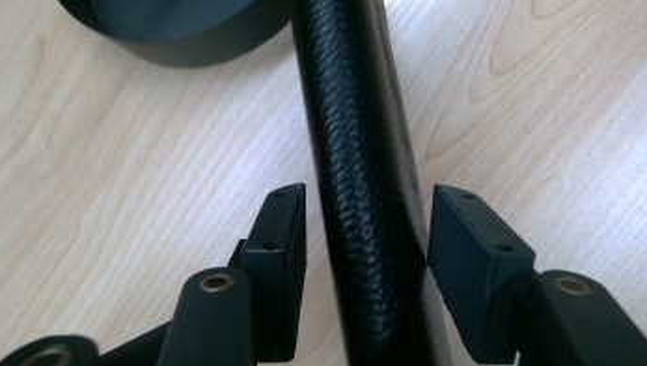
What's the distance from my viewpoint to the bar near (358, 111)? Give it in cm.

approx. 9.4cm

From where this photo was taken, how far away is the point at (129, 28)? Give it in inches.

approx. 8.9in

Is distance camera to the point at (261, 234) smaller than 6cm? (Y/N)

N

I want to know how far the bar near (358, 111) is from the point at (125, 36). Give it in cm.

approx. 18.7cm

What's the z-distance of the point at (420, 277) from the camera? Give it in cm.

approx. 9.2cm

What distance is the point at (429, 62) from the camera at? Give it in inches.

approx. 7.3in

